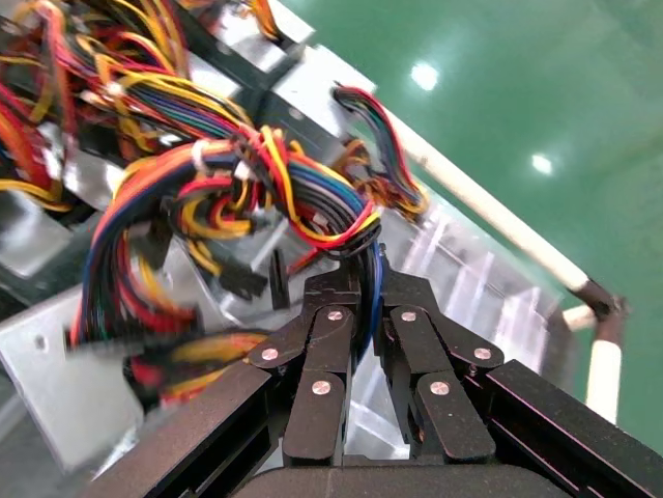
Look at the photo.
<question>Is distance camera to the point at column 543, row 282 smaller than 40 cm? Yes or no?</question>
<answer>No.</answer>
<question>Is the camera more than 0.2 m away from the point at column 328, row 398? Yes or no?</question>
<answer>No.</answer>
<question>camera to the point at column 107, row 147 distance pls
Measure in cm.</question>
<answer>26 cm.</answer>
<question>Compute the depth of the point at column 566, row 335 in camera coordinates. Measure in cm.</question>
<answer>57 cm.</answer>
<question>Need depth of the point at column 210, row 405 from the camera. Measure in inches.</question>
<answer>3 in.</answer>
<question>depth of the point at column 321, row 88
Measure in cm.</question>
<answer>37 cm.</answer>
